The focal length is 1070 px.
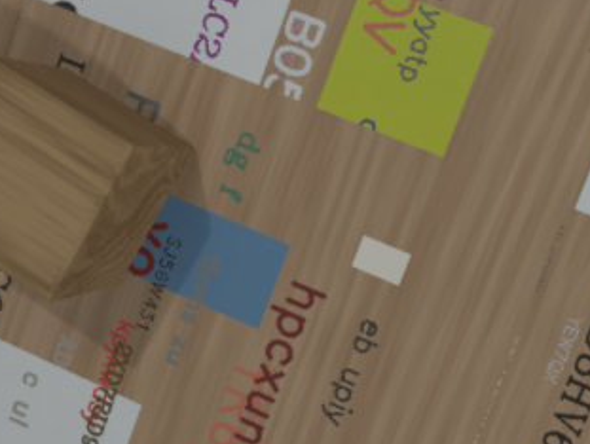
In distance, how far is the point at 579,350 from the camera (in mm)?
297

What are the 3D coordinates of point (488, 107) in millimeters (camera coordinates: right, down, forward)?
(54, -32, 300)

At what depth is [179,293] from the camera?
0.327m

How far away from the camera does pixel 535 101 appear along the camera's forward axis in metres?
0.296

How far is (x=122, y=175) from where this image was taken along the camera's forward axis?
11.12 inches

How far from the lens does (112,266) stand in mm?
315

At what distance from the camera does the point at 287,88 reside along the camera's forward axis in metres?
0.315

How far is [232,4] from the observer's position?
1.042 feet

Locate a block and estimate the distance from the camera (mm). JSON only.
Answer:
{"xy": [50, 177], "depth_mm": 283}

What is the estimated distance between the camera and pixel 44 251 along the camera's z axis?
28.4cm
